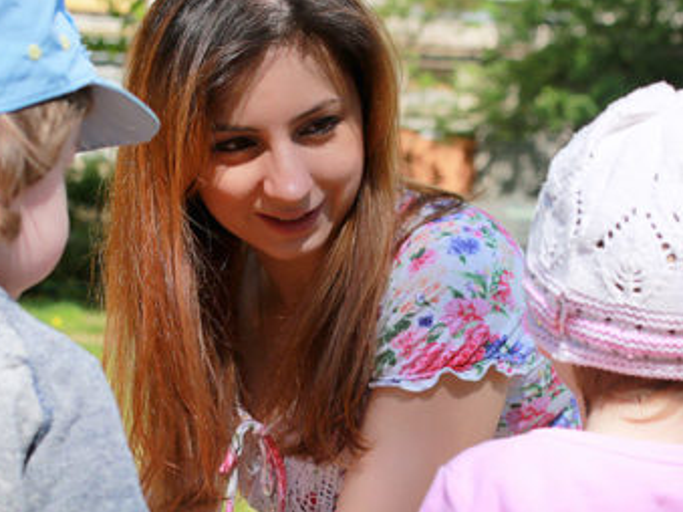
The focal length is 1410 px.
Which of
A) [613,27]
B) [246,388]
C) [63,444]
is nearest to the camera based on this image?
[63,444]

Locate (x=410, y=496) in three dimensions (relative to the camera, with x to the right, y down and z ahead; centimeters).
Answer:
(10, 37, 215)

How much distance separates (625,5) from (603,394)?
46.1ft

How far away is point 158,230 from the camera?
2.34m

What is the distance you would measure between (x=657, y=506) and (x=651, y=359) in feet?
0.53

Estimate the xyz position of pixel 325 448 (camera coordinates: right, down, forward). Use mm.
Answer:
(-25, 303, 2216)

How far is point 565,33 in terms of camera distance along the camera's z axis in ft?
49.8

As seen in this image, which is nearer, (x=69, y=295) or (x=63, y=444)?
(x=63, y=444)

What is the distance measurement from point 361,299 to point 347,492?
301mm

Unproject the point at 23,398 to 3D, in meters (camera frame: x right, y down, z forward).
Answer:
(-0.30, 0.13, 1.34)

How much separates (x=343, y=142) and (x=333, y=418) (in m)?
0.44

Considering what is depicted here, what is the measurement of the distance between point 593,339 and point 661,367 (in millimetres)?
80

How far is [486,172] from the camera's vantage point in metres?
15.7

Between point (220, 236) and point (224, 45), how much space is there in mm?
500

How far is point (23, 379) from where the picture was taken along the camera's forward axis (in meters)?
1.35

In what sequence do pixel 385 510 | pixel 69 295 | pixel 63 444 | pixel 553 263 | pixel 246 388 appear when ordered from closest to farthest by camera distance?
1. pixel 63 444
2. pixel 553 263
3. pixel 385 510
4. pixel 246 388
5. pixel 69 295

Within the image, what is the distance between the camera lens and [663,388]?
1581 millimetres

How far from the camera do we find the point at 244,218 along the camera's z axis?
7.52ft

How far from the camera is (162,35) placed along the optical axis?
2244 millimetres

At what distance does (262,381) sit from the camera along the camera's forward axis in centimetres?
247

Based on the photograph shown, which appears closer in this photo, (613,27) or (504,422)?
(504,422)

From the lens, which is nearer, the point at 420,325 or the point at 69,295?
the point at 420,325

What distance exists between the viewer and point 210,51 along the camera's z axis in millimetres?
2173
